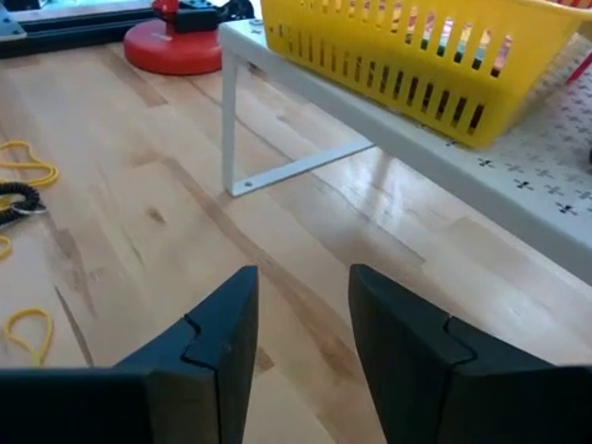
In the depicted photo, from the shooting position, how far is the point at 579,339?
275 millimetres

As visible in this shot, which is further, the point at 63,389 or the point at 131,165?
the point at 131,165

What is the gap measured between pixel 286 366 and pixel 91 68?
0.448 meters

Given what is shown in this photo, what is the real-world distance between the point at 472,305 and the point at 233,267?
170 millimetres

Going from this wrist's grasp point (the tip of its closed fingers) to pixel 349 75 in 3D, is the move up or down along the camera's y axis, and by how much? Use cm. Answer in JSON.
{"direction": "up", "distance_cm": 8.8}

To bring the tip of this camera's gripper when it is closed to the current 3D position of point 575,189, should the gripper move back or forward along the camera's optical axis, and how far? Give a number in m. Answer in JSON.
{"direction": "forward", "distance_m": 0.044}

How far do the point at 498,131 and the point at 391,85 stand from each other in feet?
0.161

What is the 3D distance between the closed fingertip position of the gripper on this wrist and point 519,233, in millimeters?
84

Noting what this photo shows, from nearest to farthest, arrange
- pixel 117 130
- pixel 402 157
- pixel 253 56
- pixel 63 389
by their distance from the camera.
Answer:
pixel 63 389, pixel 402 157, pixel 253 56, pixel 117 130

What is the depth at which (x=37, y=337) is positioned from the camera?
0.741 feet

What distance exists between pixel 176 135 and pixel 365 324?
1.150 feet

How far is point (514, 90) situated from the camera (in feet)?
0.491

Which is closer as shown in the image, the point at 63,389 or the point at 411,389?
the point at 63,389

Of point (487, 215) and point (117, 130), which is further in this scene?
point (117, 130)

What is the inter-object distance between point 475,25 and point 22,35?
0.553 metres

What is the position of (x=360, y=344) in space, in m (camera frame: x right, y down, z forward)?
(0.016, 0.030, 0.098)

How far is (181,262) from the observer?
0.921ft

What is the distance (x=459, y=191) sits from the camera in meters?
0.160

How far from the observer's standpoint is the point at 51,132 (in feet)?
1.232

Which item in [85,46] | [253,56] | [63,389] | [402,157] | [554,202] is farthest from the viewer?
[85,46]

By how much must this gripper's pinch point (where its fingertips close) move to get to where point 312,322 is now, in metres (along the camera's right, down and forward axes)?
(0.006, 0.046, 0.149)

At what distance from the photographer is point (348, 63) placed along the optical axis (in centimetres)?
19.2

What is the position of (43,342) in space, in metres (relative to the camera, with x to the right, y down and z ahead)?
(-0.147, 0.070, 0.224)

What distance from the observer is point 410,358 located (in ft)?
0.241

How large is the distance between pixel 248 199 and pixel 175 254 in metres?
0.083

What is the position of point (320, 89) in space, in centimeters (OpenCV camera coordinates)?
(1.2, -6.6, 20.0)

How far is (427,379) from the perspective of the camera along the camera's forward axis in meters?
0.068
